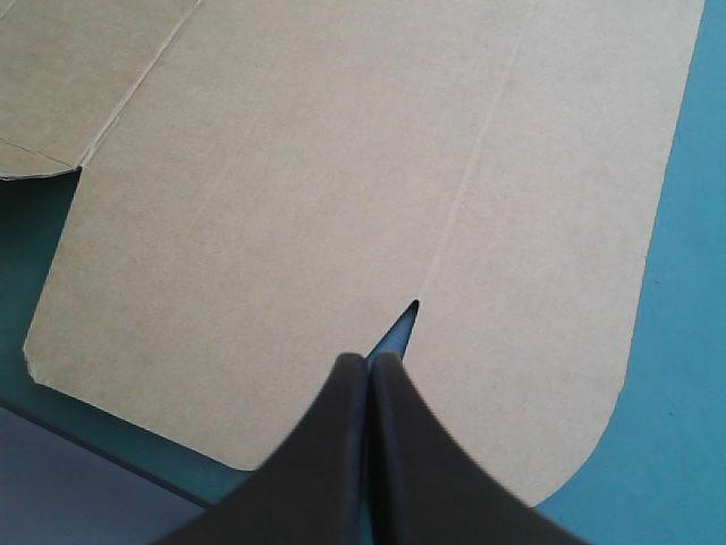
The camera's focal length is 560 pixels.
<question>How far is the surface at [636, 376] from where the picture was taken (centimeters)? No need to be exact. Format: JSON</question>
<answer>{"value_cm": 27}</answer>
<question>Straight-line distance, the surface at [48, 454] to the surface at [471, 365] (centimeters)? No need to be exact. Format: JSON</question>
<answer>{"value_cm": 19}</answer>
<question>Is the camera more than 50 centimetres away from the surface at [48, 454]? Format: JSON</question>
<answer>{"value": false}</answer>
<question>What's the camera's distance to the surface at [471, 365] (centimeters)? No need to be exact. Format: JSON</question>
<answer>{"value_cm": 27}</answer>
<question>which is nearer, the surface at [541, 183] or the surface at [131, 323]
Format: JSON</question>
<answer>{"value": "surface at [131, 323]"}</answer>
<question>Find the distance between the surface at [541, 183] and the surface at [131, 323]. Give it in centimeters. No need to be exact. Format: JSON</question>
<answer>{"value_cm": 22}</answer>
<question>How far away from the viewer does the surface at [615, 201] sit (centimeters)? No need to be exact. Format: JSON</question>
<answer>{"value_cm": 31}</answer>
